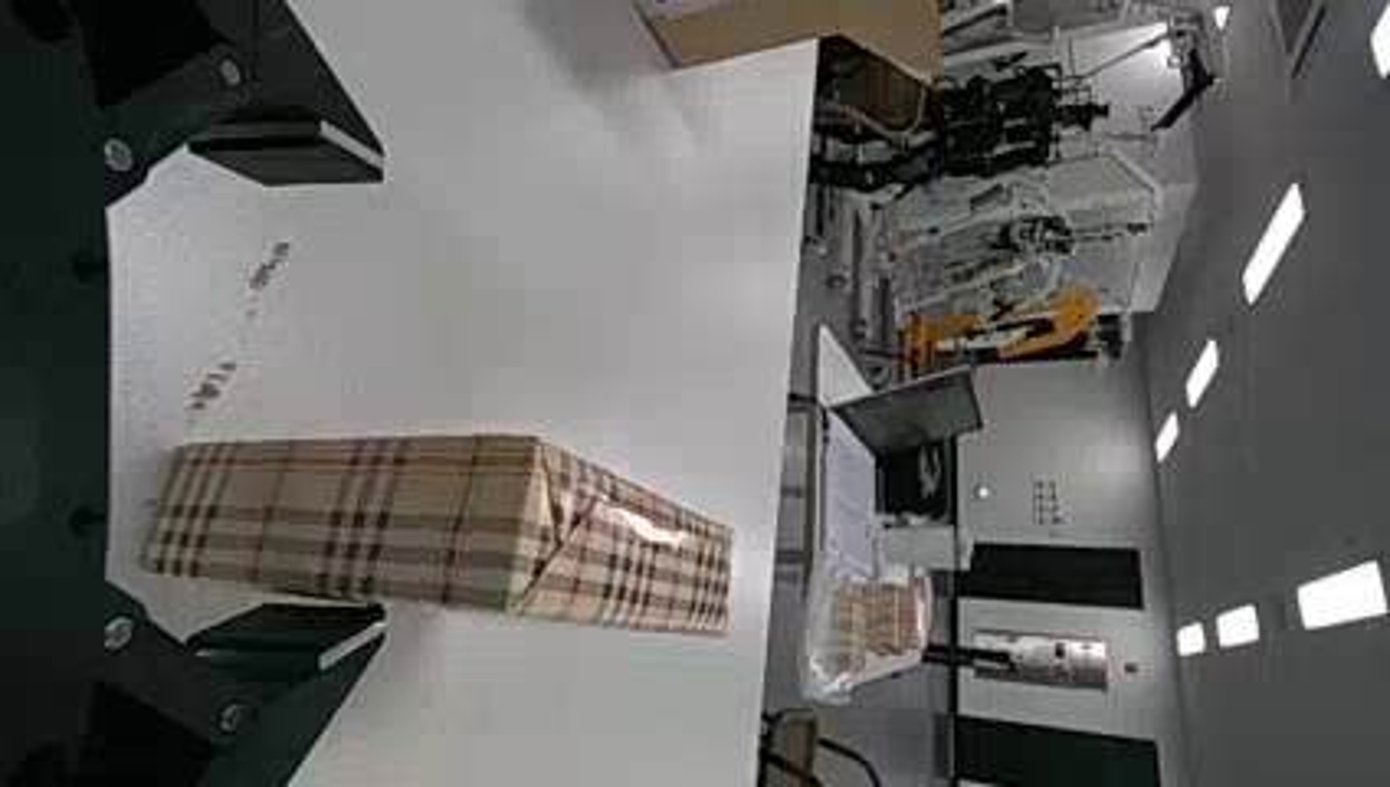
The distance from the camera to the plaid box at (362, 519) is 13.7 cm.
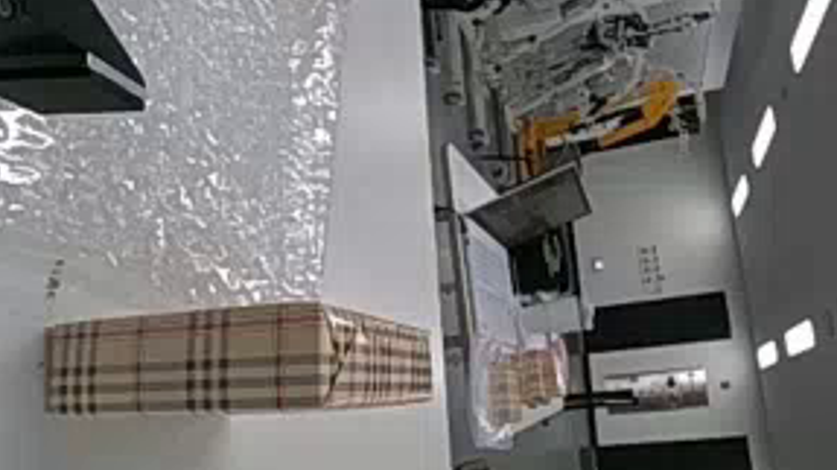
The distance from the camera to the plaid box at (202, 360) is 19.3 cm.
